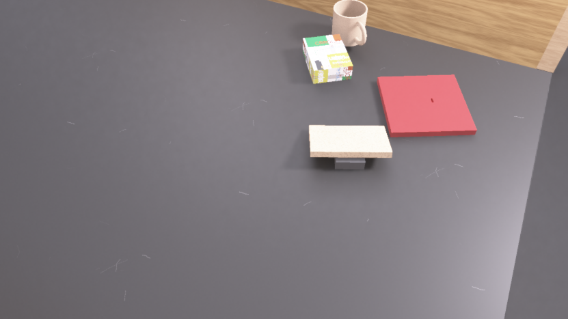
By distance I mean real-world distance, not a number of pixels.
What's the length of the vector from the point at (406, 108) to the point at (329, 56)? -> approximately 20.3 cm
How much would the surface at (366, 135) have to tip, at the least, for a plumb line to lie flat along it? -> approximately 73°
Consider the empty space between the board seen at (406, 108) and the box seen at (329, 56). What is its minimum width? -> approximately 5.5 cm
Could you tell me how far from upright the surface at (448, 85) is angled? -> approximately 90°
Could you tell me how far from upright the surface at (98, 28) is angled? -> approximately 90°
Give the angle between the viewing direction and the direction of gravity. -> approximately 40°
